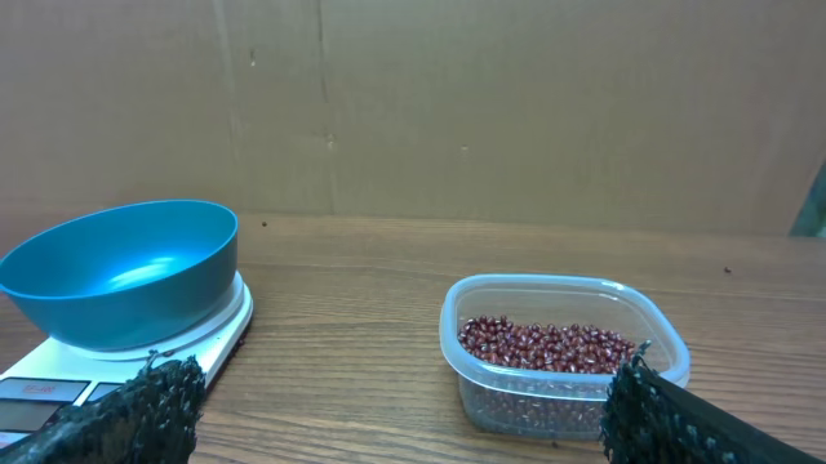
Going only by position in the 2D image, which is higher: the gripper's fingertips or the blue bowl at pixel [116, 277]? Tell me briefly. The blue bowl at pixel [116, 277] is higher in the 2D image.
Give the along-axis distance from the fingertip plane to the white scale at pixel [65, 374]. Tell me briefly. 166 mm forward.
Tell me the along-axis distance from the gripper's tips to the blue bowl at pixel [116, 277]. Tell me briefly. 262 mm.
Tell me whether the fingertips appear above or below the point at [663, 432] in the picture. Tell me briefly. In the picture, the fingertips are above the point at [663, 432].
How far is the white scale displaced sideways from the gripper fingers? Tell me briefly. Should be 261 mm to the left.
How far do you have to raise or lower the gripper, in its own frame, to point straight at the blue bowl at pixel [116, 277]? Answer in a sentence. The up/down move of the end effector in its own frame that lines it up with the blue bowl at pixel [116, 277] is 132 mm down.
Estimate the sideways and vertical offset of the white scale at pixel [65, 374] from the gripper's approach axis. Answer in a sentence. It's 261 mm to the left and 159 mm down.
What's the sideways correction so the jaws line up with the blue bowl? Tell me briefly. Looks like 276 mm to the left.
